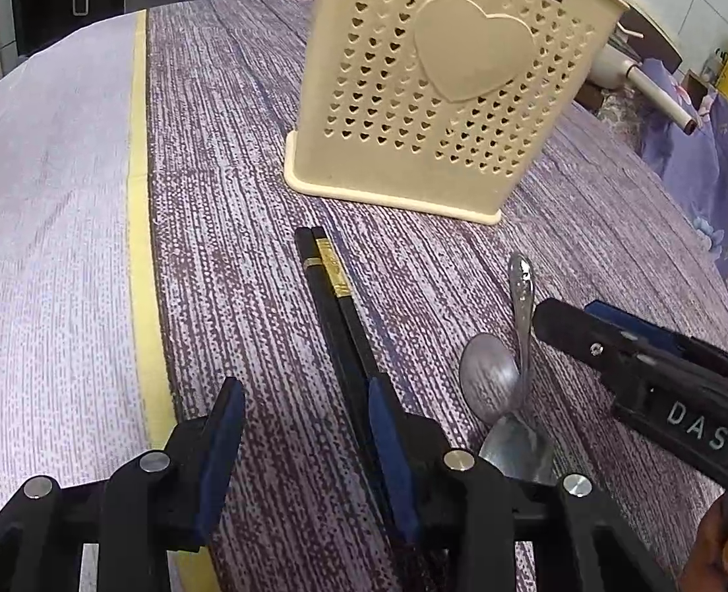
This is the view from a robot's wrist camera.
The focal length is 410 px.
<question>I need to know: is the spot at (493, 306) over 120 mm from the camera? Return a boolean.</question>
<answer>true</answer>
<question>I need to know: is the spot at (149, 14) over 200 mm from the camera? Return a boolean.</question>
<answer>true</answer>
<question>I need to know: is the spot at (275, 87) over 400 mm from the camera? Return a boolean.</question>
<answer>false</answer>
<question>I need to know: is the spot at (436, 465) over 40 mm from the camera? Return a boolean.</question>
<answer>true</answer>
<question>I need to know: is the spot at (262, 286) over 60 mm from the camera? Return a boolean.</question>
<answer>true</answer>
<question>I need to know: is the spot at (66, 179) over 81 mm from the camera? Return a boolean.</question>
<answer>true</answer>
